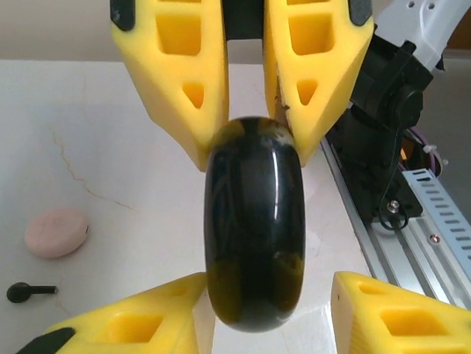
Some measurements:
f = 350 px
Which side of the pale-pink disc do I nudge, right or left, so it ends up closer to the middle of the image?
left
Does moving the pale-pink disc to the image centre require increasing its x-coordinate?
yes
